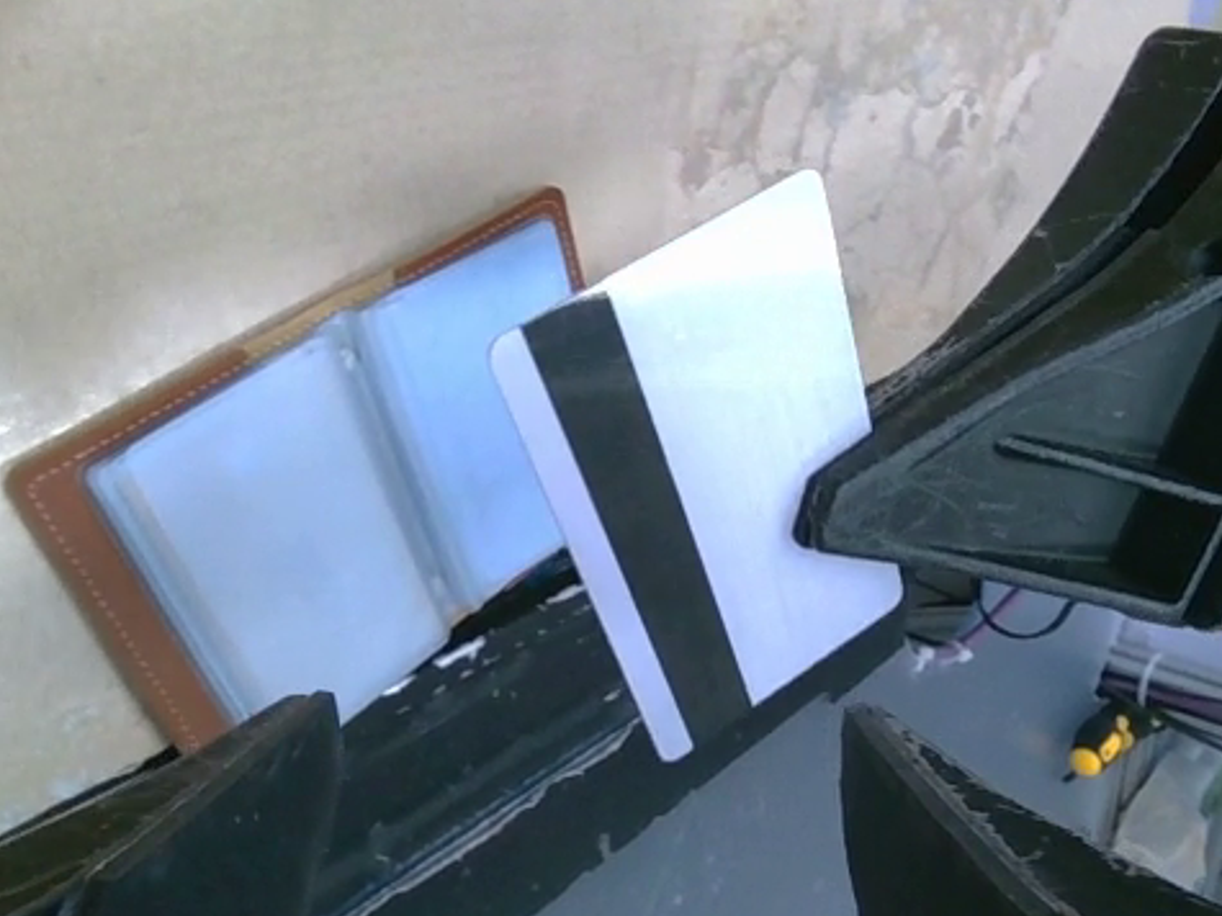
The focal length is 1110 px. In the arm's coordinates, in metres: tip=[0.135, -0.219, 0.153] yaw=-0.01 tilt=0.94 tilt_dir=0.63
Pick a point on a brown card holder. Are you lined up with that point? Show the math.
Brown card holder: pixel (47, 490)
Spot straight below the gripper: (126, 504)
Gap right in the picture ≈ -0.014 m
Gap up in the picture ≈ 0.006 m
Picture right, in the arm's axes = (cos(yaw), sin(yaw)) = (cos(-0.01), sin(-0.01)) = (1.000, -0.010)
Picture up, in the arm's axes = (-sin(yaw), cos(yaw)) = (0.010, 1.000)
Move = gap right × picture right + gap up × picture up = -0.014 × (1.000, -0.010) + 0.006 × (0.010, 1.000) = (-0.014, 0.006) m
Goal = tip + move = (0.135, -0.219) + (-0.014, 0.006) = (0.121, -0.213) m
Length of the move = √((-0.014)² + 0.006²) = 0.015 m
Lined up (within 0.02 m)? 0.015 < 0.02, so yes
